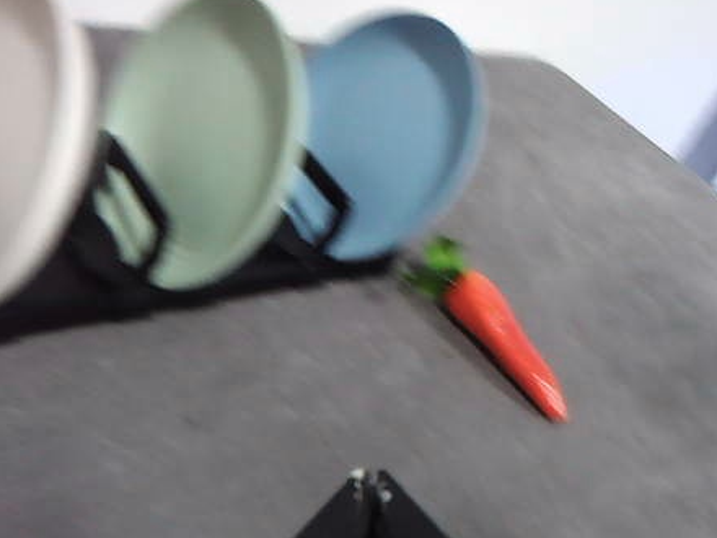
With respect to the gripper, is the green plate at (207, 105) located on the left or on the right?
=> I'd say left.
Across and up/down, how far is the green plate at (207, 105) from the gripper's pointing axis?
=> The gripper should go 0.112 metres left and 0.049 metres up.
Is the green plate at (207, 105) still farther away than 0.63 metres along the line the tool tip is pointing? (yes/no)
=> no
